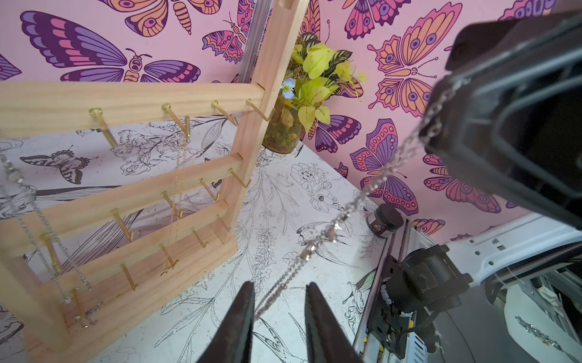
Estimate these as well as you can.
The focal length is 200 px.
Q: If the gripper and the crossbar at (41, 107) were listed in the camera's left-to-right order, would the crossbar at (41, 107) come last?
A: No.
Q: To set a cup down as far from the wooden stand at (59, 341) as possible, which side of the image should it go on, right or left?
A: Right.
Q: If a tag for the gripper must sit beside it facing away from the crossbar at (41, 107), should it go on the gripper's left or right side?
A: Right.
